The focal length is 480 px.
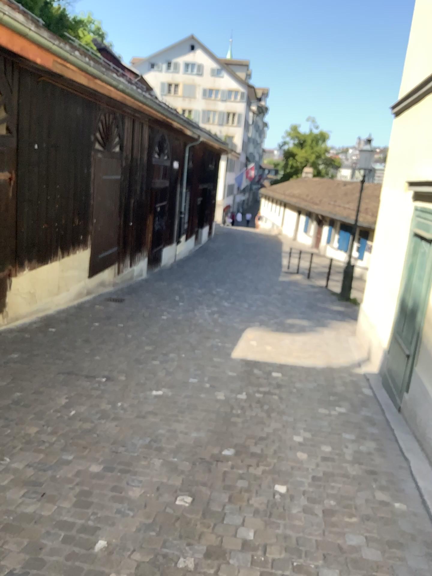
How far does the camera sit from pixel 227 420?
4.01m

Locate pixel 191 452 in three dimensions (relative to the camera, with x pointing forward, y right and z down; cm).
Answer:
(336, -18, 115)

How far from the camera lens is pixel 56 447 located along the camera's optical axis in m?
3.25

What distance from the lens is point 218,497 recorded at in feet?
9.18

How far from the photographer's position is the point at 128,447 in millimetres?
3336

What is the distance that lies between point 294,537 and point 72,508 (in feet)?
3.85

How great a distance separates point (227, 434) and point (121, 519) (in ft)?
4.46

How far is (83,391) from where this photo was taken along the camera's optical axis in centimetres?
436

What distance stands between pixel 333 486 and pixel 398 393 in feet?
5.87

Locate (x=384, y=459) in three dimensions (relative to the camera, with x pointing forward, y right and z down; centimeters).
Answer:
(350, 121, 125)

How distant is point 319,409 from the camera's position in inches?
174

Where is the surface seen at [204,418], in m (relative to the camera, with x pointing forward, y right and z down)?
(4.02, -0.10, 1.10)

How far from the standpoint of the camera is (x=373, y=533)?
2.58 m

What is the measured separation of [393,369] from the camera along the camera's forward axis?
4805mm

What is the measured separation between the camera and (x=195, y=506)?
8.81ft
